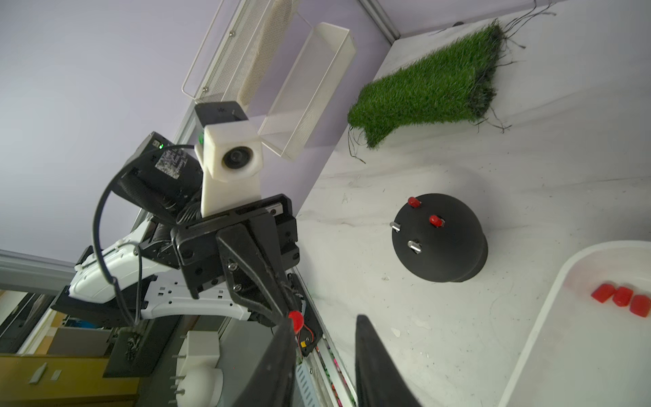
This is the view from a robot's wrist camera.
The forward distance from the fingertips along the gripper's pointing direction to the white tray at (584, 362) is 80 millimetres.
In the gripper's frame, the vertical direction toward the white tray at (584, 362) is down.
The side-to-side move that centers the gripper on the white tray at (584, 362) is 269 millimetres to the right.
